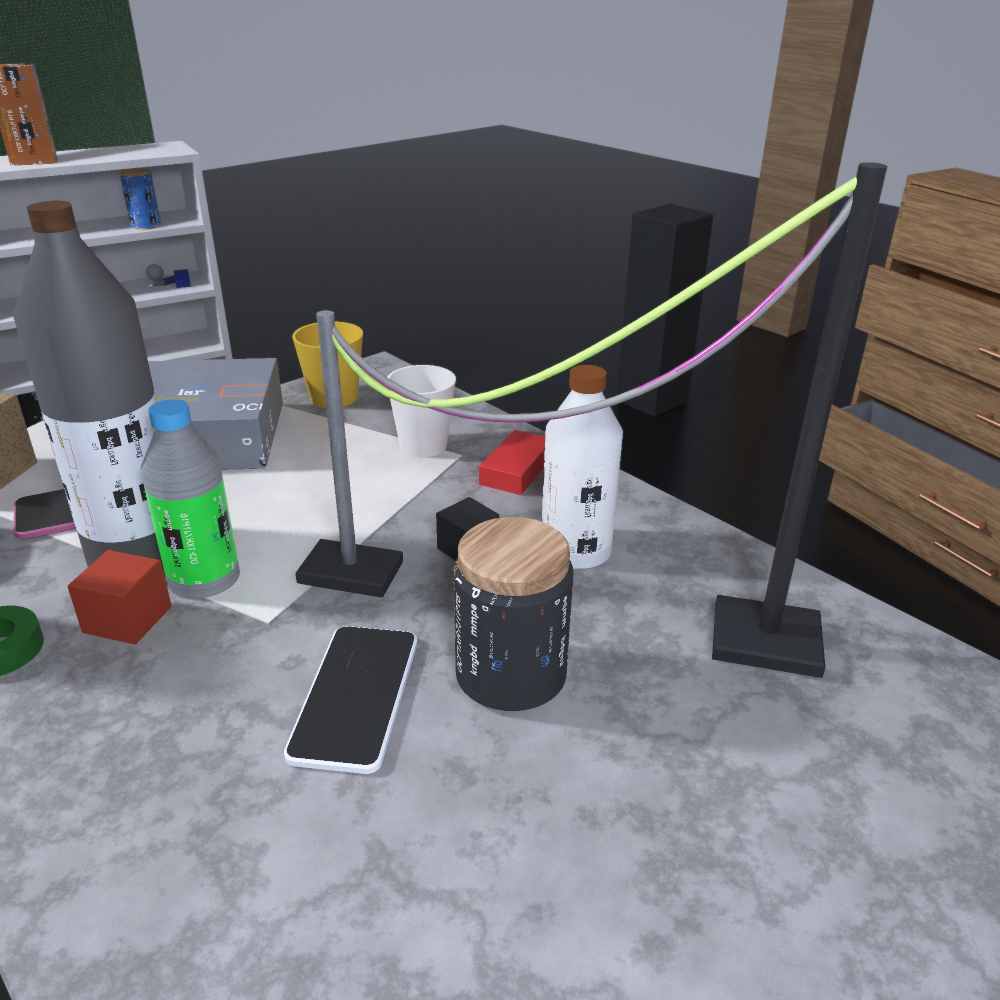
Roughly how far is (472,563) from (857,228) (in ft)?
1.049

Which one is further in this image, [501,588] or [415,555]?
[415,555]

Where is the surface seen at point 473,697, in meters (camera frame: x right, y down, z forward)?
(-0.020, 0.146, 0.655)

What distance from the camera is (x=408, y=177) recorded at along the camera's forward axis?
521.4 cm

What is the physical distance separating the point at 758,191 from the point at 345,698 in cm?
286.9

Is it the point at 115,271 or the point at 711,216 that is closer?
the point at 115,271

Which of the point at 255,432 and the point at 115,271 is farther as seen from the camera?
the point at 115,271

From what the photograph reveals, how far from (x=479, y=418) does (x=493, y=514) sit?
15.1cm

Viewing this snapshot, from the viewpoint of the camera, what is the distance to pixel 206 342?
2.253m

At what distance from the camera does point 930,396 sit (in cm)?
190.8

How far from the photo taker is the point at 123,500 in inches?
29.22

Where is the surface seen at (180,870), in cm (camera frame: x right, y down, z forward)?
(-19.5, 22.6, 54.1)

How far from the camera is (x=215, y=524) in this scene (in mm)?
736

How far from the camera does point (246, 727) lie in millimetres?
639

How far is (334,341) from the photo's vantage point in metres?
0.669

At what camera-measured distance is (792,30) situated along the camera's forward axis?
2773mm

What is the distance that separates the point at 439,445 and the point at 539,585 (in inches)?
15.86

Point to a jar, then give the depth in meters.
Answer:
[512,613], 0.598 meters
